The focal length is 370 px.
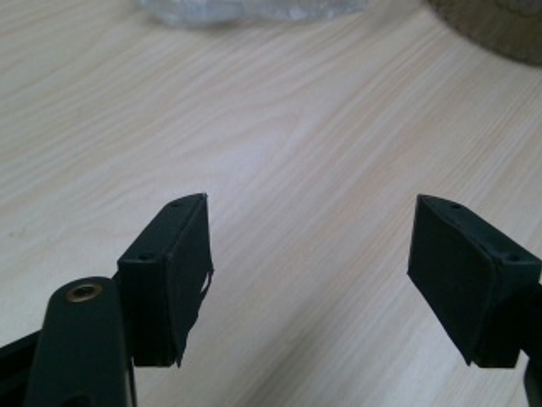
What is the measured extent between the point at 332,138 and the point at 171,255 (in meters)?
0.144

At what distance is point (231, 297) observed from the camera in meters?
0.151

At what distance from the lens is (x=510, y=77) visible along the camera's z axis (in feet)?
0.787

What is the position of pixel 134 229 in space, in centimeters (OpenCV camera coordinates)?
(-6.0, 1.2, 16.4)

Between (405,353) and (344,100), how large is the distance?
0.460ft

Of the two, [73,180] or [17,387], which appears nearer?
[17,387]

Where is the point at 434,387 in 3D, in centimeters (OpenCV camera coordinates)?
(6.3, 7.0, 13.8)

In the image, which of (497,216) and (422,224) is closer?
(422,224)

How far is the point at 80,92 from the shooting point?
205mm

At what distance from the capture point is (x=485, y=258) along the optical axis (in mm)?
71

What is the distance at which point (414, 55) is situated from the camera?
24.4cm

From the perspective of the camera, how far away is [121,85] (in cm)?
21.0

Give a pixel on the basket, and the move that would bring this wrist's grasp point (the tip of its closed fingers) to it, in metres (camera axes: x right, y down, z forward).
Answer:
(541, 38), offset (0.187, -0.130, 0.151)

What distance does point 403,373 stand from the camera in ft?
0.460

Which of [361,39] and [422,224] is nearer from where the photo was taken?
[422,224]

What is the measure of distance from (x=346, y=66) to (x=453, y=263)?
18.1 cm

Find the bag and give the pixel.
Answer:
[251,9]

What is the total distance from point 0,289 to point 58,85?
0.116 meters

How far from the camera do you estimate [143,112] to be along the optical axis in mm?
200
